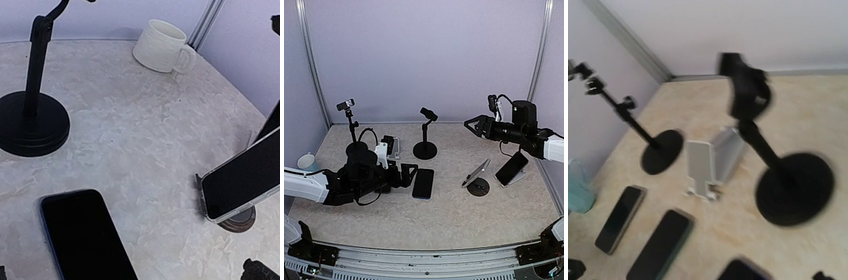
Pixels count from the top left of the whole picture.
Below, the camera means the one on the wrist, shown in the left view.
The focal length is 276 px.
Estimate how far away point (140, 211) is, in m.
0.322
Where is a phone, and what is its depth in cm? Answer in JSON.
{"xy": [256, 171], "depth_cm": 30.3}
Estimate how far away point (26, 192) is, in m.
0.289
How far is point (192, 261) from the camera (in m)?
0.295
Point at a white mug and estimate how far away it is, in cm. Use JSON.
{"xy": [162, 44], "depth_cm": 52.8}
